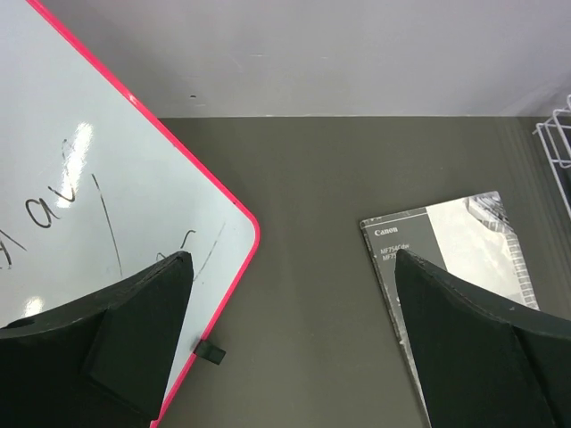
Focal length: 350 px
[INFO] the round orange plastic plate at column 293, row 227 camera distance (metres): Not visible
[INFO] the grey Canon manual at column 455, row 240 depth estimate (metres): 0.42
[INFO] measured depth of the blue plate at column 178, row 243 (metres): Not visible
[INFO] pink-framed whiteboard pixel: column 89, row 214
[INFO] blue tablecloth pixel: Not in frame
